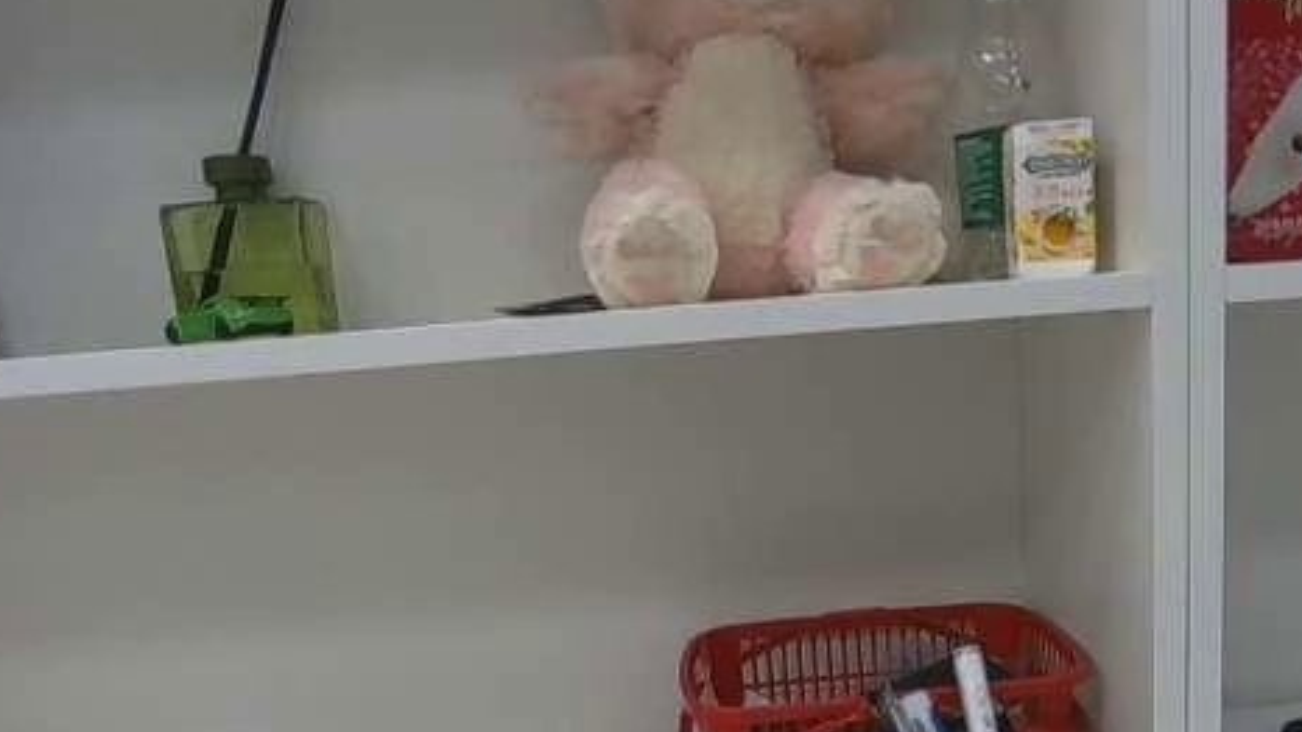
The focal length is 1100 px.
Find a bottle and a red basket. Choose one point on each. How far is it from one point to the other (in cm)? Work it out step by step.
Bottle: pixel (250, 258), depth ≈ 69.8 cm
Red basket: pixel (778, 719), depth ≈ 62.6 cm
Gap across the image ≈ 43.8 cm
Depth gap = 69.8 − 62.6 = 7.2 cm
Straight-line distance = √(gap across the image² + depth gap²) = √(43.8² + 7.2²) = 44.4 cm
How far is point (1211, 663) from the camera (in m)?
0.582
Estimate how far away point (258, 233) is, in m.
0.694
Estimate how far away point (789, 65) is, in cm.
63.7
